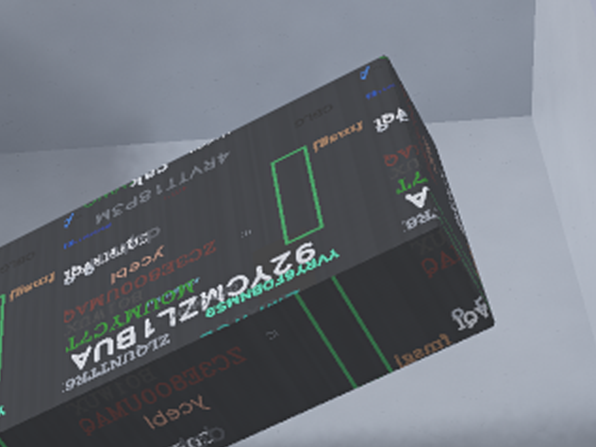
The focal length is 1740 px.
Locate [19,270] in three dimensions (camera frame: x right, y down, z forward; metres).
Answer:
(-0.087, 0.015, 0.542)

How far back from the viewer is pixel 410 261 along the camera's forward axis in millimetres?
461

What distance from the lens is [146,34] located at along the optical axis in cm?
73.9

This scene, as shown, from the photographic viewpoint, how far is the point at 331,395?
48.3 centimetres

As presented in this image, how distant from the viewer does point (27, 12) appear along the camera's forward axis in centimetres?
73.0

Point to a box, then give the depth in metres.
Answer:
[180,315], 0.481 metres

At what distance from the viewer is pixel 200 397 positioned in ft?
1.571

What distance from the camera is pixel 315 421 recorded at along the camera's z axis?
2.031 feet

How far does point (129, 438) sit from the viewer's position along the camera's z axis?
0.484m

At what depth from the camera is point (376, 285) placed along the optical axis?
0.464 m
